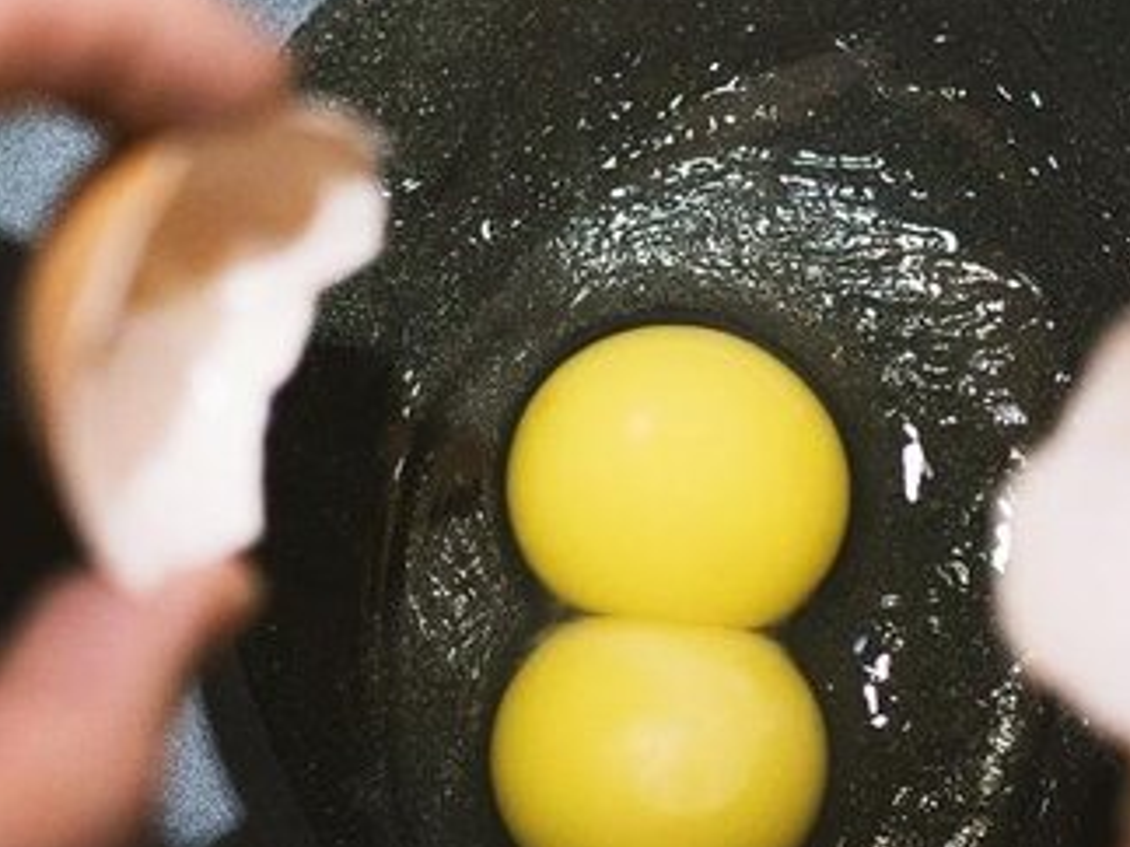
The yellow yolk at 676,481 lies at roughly 35.2 centimeters from the camera.
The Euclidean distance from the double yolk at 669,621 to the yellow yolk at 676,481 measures 1.5 centimeters.
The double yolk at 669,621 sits 35.6 centimeters from the camera.
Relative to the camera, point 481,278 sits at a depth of 37.6 centimeters.
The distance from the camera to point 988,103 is 37.8 centimeters.
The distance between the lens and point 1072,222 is 37.5 centimeters.
